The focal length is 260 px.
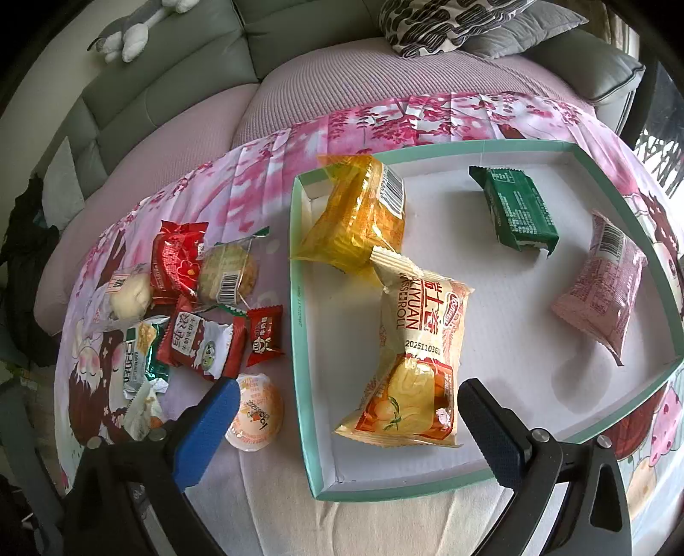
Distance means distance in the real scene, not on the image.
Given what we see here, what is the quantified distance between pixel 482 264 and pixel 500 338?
0.05 metres

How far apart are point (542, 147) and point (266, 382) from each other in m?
0.31

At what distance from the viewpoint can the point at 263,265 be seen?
0.671 ft

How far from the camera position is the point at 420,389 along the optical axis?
107 mm

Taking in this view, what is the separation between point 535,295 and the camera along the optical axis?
0.14 meters

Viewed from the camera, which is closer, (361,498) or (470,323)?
(361,498)

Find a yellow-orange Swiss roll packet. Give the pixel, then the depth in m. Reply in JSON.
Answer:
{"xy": [414, 364], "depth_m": 0.107}

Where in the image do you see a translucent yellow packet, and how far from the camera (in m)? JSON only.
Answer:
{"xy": [354, 213], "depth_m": 0.138}

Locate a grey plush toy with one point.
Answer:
(128, 30)

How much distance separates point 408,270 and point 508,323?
0.07 meters

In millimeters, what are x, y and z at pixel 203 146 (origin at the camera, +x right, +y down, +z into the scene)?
(-283, -306, 395)

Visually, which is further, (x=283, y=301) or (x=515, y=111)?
(x=515, y=111)

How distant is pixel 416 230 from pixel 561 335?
0.13 meters

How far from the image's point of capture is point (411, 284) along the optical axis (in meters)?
0.12

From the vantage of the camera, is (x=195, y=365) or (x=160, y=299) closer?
(x=195, y=365)

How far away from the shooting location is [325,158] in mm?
170

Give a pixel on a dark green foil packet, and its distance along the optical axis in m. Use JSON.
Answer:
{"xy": [517, 210], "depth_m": 0.140}

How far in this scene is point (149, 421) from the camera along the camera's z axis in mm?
147

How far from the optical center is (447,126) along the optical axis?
0.23m

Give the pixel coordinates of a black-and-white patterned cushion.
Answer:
(435, 21)

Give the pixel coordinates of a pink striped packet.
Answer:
[603, 286]

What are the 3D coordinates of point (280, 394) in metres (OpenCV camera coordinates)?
(-0.043, 0.060, 0.159)

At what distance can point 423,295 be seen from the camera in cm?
11.9
